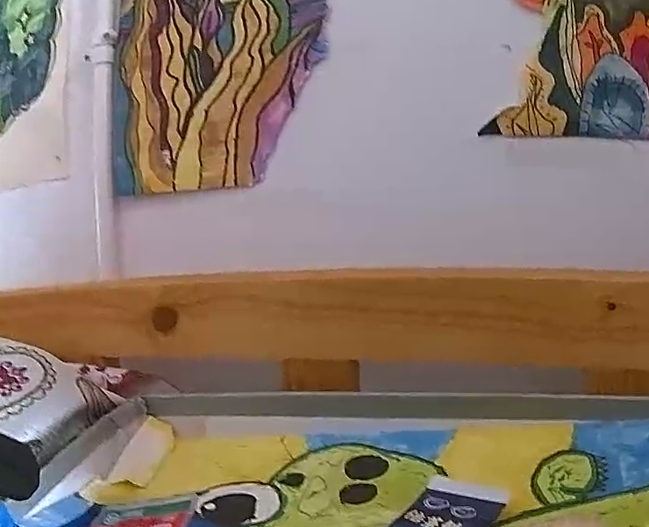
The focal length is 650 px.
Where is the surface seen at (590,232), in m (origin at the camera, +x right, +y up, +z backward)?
(0.174, 0.026, -0.410)

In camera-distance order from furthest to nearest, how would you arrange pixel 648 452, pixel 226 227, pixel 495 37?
pixel 226 227 → pixel 495 37 → pixel 648 452

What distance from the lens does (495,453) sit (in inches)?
12.94

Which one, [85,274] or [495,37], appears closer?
[495,37]

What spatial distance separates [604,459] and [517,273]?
117mm

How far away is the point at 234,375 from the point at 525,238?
0.212m

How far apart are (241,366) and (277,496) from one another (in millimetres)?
108

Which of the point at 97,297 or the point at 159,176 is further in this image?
the point at 159,176

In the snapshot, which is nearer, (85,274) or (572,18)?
(572,18)

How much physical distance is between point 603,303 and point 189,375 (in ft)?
0.875

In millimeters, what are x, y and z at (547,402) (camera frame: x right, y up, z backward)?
(122, -72, -337)

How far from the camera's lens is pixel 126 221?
520 mm

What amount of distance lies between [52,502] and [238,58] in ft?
1.110

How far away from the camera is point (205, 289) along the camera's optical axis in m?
0.427

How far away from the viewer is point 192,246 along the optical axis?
0.503 m

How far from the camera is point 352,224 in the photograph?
0.463 m

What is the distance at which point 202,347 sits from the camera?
0.428m

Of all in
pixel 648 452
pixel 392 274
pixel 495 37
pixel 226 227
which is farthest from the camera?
pixel 226 227

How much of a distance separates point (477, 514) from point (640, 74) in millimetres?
309

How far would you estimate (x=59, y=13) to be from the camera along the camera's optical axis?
53.6 cm

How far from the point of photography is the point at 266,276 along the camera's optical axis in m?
0.417

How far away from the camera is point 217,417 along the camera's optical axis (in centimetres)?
40.4

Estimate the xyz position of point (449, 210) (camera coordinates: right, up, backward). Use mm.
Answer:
(84, 38, -441)
